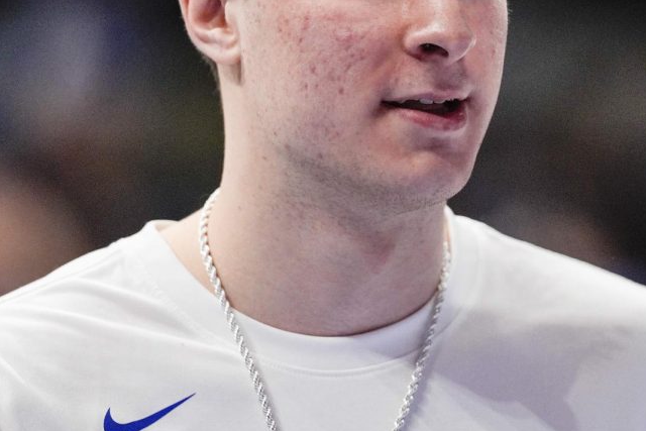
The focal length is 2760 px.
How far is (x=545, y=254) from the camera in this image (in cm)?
459

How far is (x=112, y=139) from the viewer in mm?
8929

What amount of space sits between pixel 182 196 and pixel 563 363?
15.7 feet

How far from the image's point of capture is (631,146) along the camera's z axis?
9355mm

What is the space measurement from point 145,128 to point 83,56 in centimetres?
32

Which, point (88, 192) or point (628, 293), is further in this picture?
point (88, 192)

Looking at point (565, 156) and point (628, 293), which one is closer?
point (628, 293)

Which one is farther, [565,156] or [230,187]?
[565,156]

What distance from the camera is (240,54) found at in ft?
13.7

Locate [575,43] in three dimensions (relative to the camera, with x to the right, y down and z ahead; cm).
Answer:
(88, -59, 957)

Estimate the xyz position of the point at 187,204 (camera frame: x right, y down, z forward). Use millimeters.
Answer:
(-438, -36, 8915)

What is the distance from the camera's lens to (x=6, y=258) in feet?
26.7

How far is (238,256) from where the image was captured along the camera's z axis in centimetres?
423

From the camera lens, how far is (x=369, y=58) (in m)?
3.87

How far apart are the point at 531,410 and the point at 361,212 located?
0.40m

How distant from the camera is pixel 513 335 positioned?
14.0ft

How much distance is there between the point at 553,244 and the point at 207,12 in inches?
192

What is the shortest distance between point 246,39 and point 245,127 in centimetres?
16

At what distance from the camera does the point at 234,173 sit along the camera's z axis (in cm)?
430

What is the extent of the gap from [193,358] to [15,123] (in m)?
4.87

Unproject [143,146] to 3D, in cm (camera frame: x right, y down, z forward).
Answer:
(-58, -22, 896)
